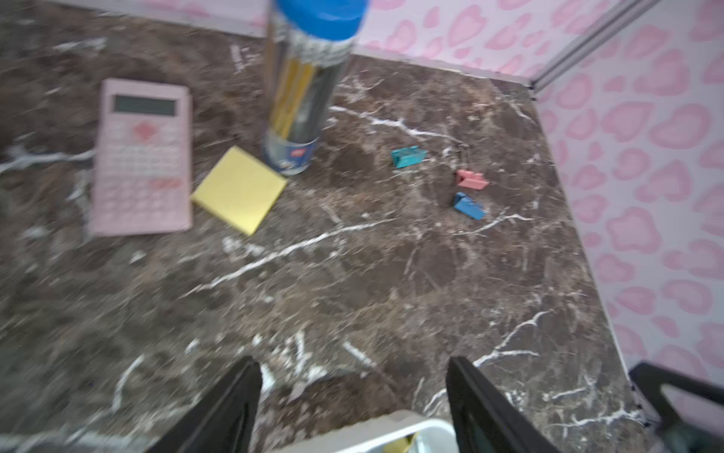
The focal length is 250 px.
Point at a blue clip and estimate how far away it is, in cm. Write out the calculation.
Pixel: (464, 203)
Edges: (454, 197), (484, 216)
Apparent size = sqrt((484 - 454)^2 + (216 - 197)^2) = 36 px
Real size ≈ 5.9 cm
Depth = focal length * real size / apparent size = 250 * 5.9 / 36 = 41.0 cm
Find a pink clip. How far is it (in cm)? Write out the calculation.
Pixel: (471, 180)
Edges: (456, 176), (489, 183)
Apparent size = sqrt((489 - 456)^2 + (183 - 176)^2) = 34 px
Real size ≈ 6.0 cm
Depth = focal length * real size / apparent size = 250 * 6.0 / 34 = 44.1 cm
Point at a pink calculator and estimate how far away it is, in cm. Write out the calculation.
Pixel: (141, 181)
Edges: (139, 233), (151, 82)
Apparent size = sqrt((151 - 139)^2 + (233 - 82)^2) = 151 px
Real size ≈ 16.5 cm
Depth = focal length * real size / apparent size = 250 * 16.5 / 151 = 27.3 cm
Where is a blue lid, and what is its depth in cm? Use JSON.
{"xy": [330, 19], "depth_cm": 15.5}
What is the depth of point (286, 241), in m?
0.314
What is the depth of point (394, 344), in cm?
33.0
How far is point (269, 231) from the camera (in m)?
0.310
